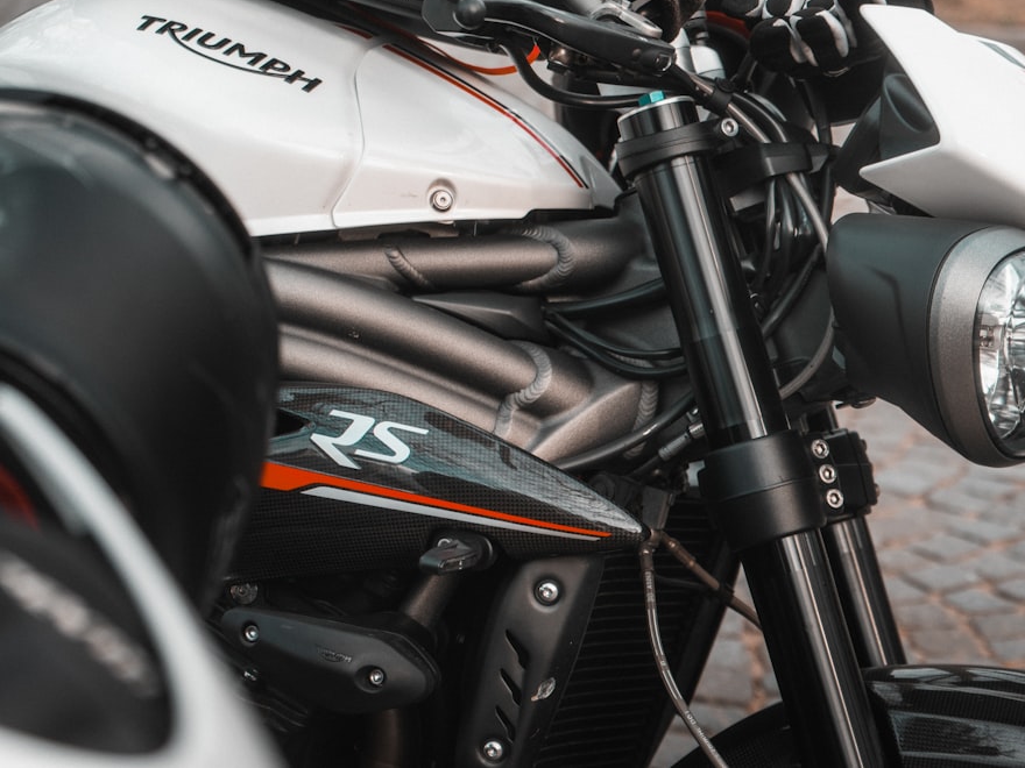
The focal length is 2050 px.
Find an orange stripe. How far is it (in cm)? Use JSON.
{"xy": [355, 485], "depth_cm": 128.7}
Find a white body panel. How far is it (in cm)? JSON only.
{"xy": [998, 136], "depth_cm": 120.7}
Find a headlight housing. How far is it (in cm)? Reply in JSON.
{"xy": [977, 334], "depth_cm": 117.6}
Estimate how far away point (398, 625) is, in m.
1.327
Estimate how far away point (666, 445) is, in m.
1.382
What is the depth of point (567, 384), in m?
1.383
